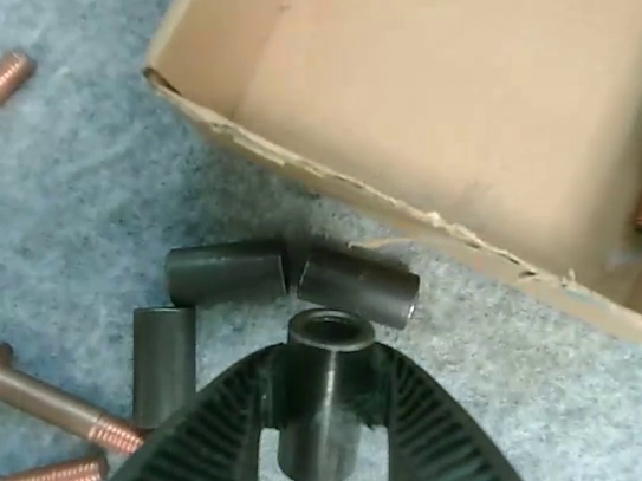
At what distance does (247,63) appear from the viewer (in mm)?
174

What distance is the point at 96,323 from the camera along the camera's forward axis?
176 millimetres

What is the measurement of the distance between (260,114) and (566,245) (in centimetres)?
11.0

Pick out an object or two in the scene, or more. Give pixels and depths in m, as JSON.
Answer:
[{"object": "dark upright sleeve", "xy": [322, 416], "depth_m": 0.111}, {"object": "cardboard box", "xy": [460, 103], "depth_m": 0.177}]

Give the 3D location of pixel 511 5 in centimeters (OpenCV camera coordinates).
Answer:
(6.4, -7.9, 17.9)

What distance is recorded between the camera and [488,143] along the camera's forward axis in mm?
175

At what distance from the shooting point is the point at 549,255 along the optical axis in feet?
0.56

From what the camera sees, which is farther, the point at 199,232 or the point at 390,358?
the point at 199,232

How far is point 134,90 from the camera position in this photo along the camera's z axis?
0.18 meters

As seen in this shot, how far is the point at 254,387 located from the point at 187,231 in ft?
0.27

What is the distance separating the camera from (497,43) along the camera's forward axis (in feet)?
0.58

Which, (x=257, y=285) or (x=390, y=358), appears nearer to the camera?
(x=390, y=358)

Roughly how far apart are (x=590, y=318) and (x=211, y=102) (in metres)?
0.13

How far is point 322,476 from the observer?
115 mm

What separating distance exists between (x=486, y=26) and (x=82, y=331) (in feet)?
0.55

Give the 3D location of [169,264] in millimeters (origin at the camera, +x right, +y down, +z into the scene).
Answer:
(-45, 7, 163)

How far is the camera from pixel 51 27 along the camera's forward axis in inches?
7.44
